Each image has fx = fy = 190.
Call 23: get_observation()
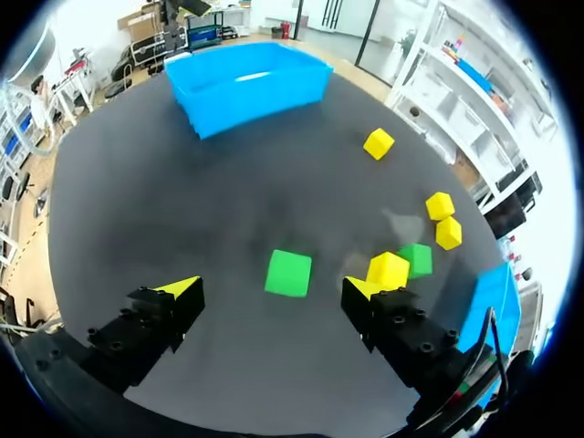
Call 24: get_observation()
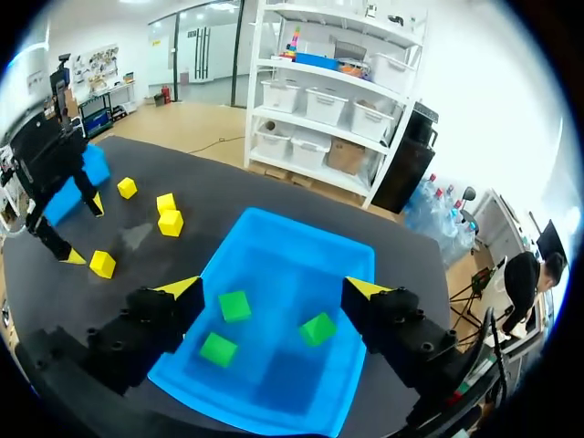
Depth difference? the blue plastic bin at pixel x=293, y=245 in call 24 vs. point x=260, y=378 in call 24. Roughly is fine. ~97 mm.
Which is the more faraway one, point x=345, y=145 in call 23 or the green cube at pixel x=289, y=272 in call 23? Point x=345, y=145 in call 23.
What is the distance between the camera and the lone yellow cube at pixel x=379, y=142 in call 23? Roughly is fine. ~218 mm.
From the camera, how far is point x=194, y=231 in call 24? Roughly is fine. ~289 mm.
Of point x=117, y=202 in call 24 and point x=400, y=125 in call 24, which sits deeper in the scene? Point x=400, y=125 in call 24.
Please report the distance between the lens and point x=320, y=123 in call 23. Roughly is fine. ~249 mm.
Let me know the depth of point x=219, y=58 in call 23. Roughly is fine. ~252 mm.
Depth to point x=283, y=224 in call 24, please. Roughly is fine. ~234 mm.
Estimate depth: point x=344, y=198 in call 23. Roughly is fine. ~196 mm.
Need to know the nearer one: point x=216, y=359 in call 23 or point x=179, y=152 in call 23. Point x=216, y=359 in call 23.
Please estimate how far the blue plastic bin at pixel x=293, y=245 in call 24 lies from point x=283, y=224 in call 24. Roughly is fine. ~35 mm.
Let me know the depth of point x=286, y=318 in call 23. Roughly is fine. ~139 mm.
